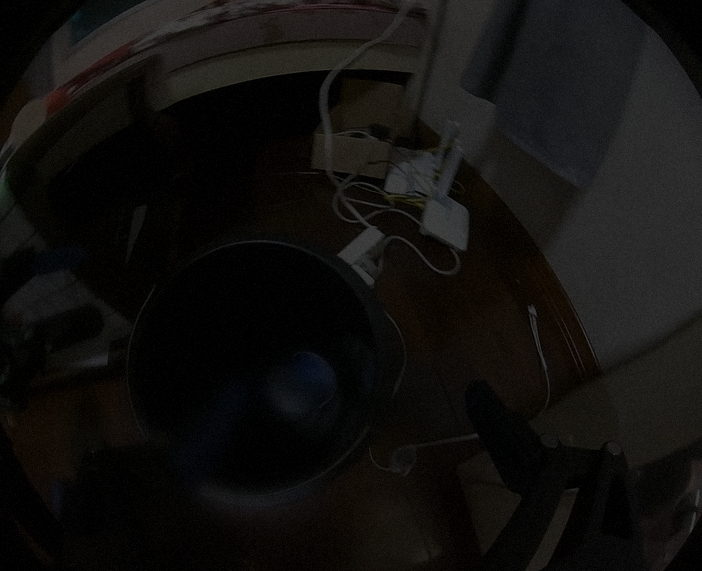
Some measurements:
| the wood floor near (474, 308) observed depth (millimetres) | 508 |
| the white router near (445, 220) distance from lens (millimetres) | 560 |
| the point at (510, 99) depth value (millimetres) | 270 |
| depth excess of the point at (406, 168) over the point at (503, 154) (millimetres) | 137 |
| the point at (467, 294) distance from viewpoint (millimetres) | 522 |
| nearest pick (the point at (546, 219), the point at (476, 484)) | point at (476, 484) |
